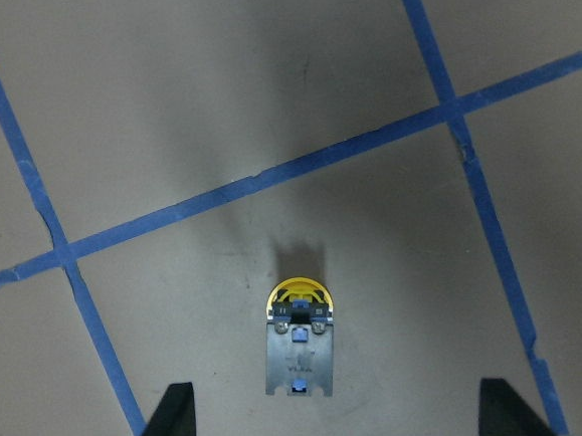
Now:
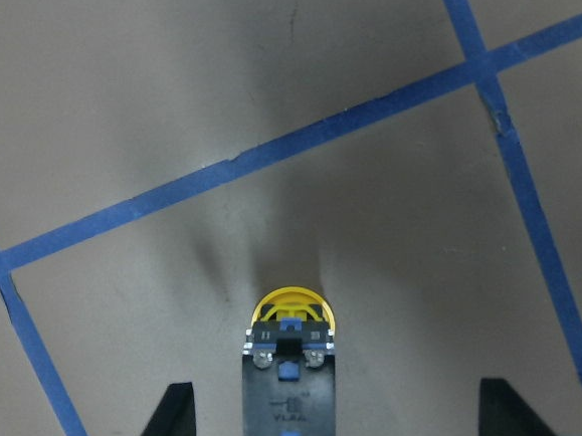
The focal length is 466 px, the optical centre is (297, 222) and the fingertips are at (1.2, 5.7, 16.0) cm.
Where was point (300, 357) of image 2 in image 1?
[308, 325]
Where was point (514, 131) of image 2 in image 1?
[476, 159]
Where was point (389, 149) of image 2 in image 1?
[379, 171]
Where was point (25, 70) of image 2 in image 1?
[95, 100]
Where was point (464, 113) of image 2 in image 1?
[438, 144]
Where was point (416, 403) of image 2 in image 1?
[396, 372]
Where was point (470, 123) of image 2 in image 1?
[443, 152]
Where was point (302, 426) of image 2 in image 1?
[308, 375]
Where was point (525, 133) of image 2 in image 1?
[485, 161]
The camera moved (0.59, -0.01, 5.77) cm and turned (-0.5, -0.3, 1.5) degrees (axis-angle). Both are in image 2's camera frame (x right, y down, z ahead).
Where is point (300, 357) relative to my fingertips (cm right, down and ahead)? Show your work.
In image 1: (308, 325)
Lens distortion: small
Corrected for the turn = (308, 325) rotated by (0.5, 0.3, -1.5) degrees = (313, 320)
Parallax in y = 320 - 357 = -37 px
Pixels from centre = 320 - 222 = 98 px
Depth = (focal length * move down - pixels from centre * move ahead) / parallax = (466 * (-0.01) - 98 * 5.77) / (-37) = (-4.66 - 565.46) / (-37) = -570.12 / (-37) = 15.4 cm
Right of the camera = (x - centre x) * depth / focal length = (300 - 297) * 15.4 / 466 = 0.1 cm
Down from the camera = (y - centre y) * depth / focal length = (357 - 222) * 15.4 / 466 = 4.5 cm
Offset = (right, down, depth) - fingertips = (0.1, 4.5, 15.4) - (1.2, 5.7, 16.0) = (-1.1, -1.2, -0.6) cm
Between the fingers? maybe
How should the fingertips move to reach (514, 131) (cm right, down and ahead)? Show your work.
In image 1: (476, 159)
Lens distortion: small
Corrected for the turn = (476, 159) rotated by (0.5, 0.3, -1.5) degrees = (477, 150)
Parallax in x = 477 - 514 = -37 px
Pixels from centre = 477 - 297 = 180 px
Depth = (focal length * move right - pixels from centre * move ahead) / parallax = (466 * 0.59 - 180 * 5.77) / (-37) = (274.94 - 1038.6) / (-37) = -763.66 / (-37) = 20.6 cm
Right of the camera = (x - centre x) * depth / focal length = (514 - 297) * 20.6 / 466 = 9.6 cm
Down from the camera = (y - centre y) * depth / focal length = (131 - 222) * 20.6 / 466 = -4.0 cm
Offset = (right, down, depth) - fingertips = (9.6, -4.0, 20.6) - (1.2, 5.7, 16.0) = (8.4, -9.7, 4.6) cm
Between the fingers? no
